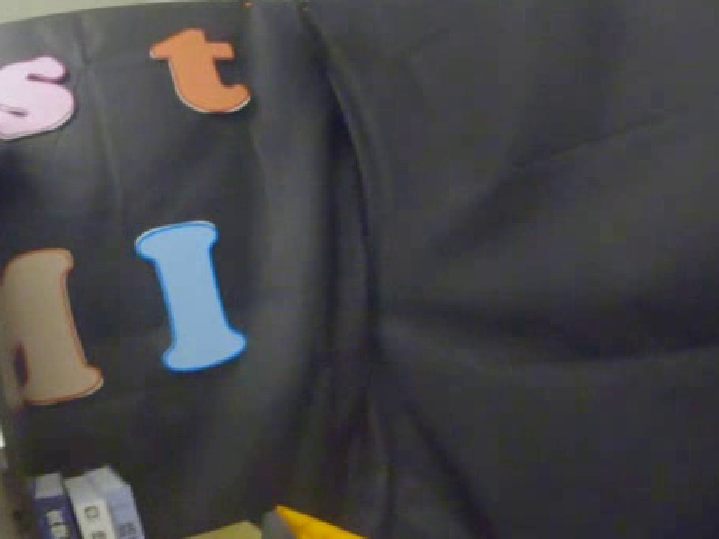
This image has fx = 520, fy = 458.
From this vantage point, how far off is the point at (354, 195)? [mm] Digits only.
1114
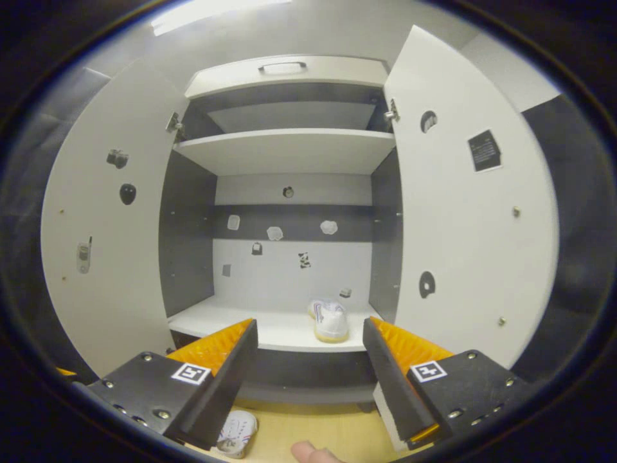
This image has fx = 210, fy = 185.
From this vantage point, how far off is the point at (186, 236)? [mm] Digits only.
465
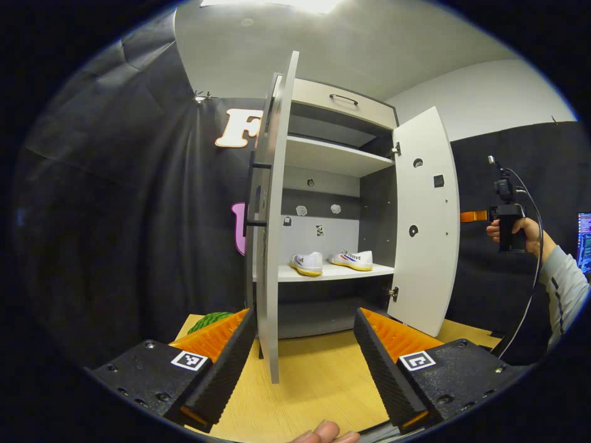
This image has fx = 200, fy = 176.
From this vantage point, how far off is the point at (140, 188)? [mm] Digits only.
577
